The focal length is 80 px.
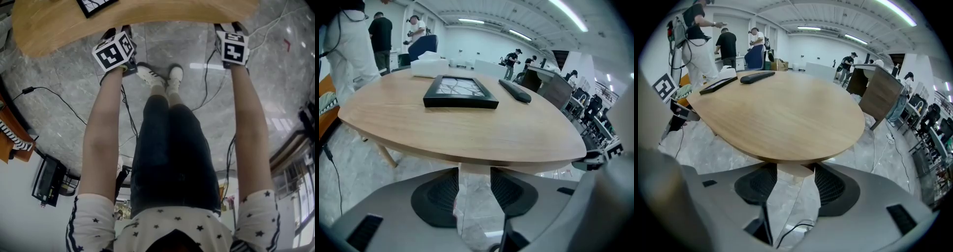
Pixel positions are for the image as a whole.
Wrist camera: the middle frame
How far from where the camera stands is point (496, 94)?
0.186 m

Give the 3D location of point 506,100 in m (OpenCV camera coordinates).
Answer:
(0.067, -0.057, 0.171)

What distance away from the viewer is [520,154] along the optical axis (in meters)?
0.076

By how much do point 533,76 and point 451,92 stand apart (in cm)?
177.9

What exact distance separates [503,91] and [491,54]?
17.345 ft

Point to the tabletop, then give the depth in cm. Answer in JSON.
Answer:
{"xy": [465, 130], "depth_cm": 8.4}

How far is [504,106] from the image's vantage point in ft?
0.479

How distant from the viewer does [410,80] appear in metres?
0.166

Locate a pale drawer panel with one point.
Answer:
[475, 167]

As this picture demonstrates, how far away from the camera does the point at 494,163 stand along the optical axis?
0.231 ft

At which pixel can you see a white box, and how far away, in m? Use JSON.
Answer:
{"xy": [430, 65], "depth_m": 0.172}

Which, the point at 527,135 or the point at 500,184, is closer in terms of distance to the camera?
the point at 500,184

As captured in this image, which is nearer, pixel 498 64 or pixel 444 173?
pixel 444 173

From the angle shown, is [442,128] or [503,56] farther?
[503,56]

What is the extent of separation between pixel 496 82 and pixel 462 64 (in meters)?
5.196

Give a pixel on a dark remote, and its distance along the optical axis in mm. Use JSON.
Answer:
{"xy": [514, 91], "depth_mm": 203}

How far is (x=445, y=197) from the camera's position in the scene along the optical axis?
62 mm

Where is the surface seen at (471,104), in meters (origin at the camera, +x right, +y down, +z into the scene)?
(-0.007, -0.031, 0.114)

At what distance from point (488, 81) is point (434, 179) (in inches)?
12.44

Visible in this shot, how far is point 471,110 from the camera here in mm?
112

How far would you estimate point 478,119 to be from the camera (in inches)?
3.97
